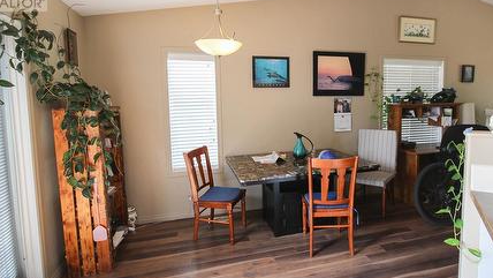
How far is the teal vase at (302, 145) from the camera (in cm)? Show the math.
Edges: (303, 134), (303, 162)
Physical size ≈ 31.7 cm
Size in pixels = 162 - 134 = 28 px
Focal length ≈ 280 px
Depth = focal length * physical size / size in pixels = 280 * 31.7 / 28 = 317.0 cm
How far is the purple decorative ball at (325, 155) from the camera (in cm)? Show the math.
Edges: (317, 156), (337, 156)
Physical size ≈ 19.2 cm
Size in pixels = 337 - 317 = 20 px
Depth = focal length * physical size / size in pixels = 280 * 19.2 / 20 = 268.8 cm
